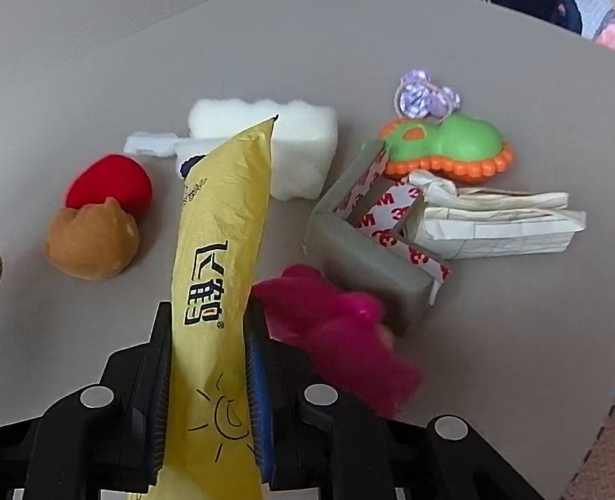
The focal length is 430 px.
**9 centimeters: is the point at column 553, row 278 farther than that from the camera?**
Yes.

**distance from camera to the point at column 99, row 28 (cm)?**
36.1 centimeters.

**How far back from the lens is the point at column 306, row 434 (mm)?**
77 millimeters.

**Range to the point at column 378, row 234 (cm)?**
17.0 centimeters.

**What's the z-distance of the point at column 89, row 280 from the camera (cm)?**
17.8 centimeters.

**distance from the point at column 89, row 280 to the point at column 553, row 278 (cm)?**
21.0 centimeters.

